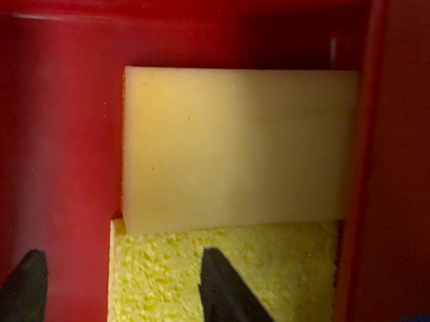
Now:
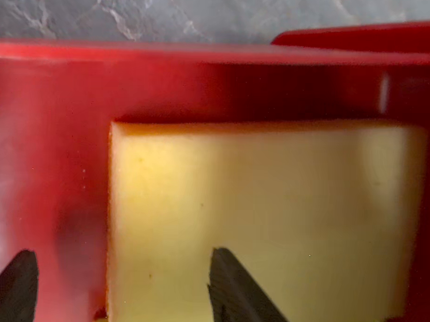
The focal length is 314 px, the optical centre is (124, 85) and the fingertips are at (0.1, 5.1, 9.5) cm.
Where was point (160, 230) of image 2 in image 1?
[159, 136]
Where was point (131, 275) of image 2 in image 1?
[139, 169]
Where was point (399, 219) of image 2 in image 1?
[338, 137]
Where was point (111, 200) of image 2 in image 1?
[124, 123]
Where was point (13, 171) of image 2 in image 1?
[56, 102]
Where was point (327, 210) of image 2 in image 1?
[282, 130]
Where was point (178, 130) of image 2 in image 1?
[171, 66]
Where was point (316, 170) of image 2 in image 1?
[273, 99]
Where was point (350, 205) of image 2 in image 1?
[301, 126]
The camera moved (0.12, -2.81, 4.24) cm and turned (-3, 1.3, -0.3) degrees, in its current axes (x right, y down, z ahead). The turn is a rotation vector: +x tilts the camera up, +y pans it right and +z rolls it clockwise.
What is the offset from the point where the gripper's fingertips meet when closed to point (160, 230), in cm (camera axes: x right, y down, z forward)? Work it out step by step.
Same point in image 1: (159, 136)
Lens distortion: small
With the camera's turn undone = (159, 136) rotated by (3, -1.3, 0.3) degrees = (151, 119)
Disparity in y = 119 - 230 = -111 px
Pixels from centre = 119 - 85 = 34 px
Depth = (focal length · move down - pixels from centre · move ahead) / disparity = (314 · (-2.81) - 34 · 4.24) / (-111) = (-882.34 - 144.16) / (-111) = -1026.5 / (-111) = 9.2 cm
Right of the camera ≈ 1.1 cm
Down from the camera ≈ 4.0 cm
From the fingertips = (right, down, depth) - fingertips = (1.1, 4.0, 9.2) - (0.1, 5.1, 9.5) = (1.0, -1.1, -0.3) cm
Is that point where the fingertips would close? maybe
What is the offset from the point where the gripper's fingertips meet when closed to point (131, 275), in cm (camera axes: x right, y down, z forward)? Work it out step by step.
Same point in image 1: (139, 169)
Lens distortion: small
With the camera's turn undone = (139, 169) rotated by (3, -1.3, 0.3) degrees = (131, 152)
Disparity in y = 152 - 275 = -123 px
Pixels from centre = 152 - 85 = 67 px
Depth = (focal length · move down - pixels from centre · move ahead) / disparity = (314 · (-2.81) - 67 · 4.24) / (-123) = (-882.34 - 284.08) / (-123) = -1166.42 / (-123) = 9.5 cm
Right of the camera ≈ 0.2 cm
Down from the camera ≈ 5.4 cm
From the fingertips = (right, down, depth) - fingertips = (0.2, 5.4, 9.5) - (0.1, 5.1, 9.5) = (0.1, 0.3, 0.0) cm
Is that point where the fingertips would close? yes
